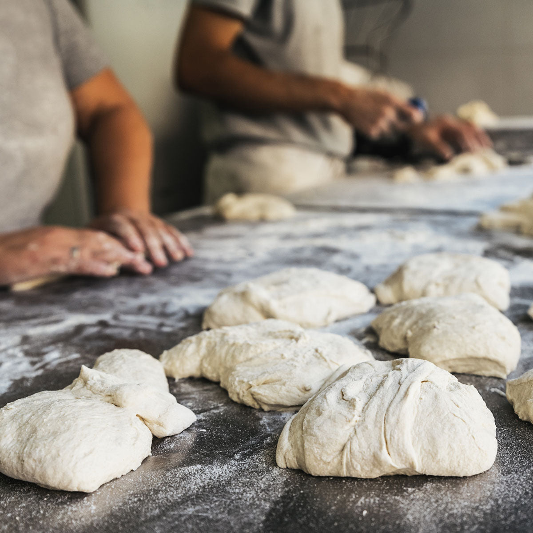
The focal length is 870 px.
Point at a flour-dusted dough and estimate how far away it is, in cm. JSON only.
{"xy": [391, 424], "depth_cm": 70.1}
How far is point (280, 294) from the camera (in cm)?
87.8
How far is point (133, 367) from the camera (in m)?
0.78
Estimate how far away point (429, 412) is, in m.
0.71
